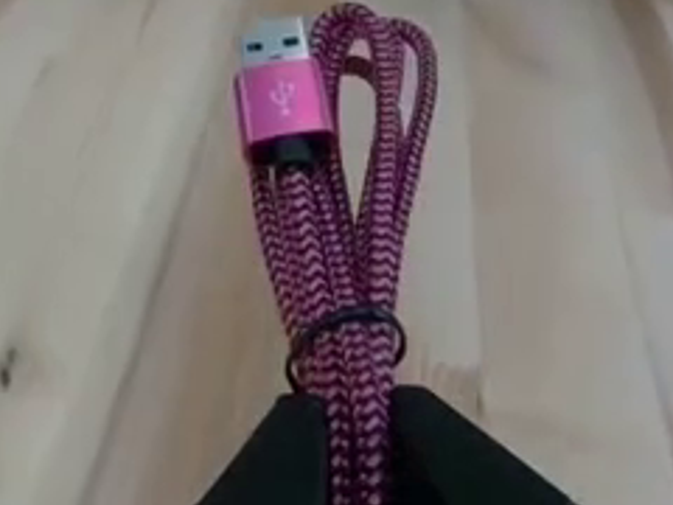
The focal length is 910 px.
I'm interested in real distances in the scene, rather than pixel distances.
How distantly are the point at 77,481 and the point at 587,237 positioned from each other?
159 mm

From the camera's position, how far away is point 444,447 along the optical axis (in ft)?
0.289

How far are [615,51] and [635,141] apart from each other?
0.062 metres

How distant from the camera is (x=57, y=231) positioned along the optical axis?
0.216 metres

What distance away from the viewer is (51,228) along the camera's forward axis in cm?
21.6

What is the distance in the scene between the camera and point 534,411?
206mm

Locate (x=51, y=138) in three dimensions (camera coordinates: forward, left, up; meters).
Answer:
(0.242, 0.078, 0.031)

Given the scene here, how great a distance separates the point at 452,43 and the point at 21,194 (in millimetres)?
175

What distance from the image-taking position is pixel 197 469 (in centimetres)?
17.4

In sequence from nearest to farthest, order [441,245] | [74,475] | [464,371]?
[74,475]
[464,371]
[441,245]

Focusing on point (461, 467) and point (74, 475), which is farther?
point (74, 475)

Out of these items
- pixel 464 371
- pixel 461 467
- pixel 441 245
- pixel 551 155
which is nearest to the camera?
pixel 461 467

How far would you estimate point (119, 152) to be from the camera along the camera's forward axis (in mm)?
244

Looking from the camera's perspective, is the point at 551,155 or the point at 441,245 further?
the point at 551,155

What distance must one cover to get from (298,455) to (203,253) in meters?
0.141

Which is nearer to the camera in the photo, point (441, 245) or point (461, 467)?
point (461, 467)

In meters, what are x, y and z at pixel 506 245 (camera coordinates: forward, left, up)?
(0.251, -0.045, 0.002)

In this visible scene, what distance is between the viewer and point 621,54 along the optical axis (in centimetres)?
35.7

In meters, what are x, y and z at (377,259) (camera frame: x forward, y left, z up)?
(0.114, -0.005, -0.001)

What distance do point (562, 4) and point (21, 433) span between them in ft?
0.960

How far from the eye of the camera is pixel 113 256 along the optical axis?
213mm

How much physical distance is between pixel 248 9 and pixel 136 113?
81 millimetres

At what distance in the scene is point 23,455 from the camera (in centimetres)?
16.7
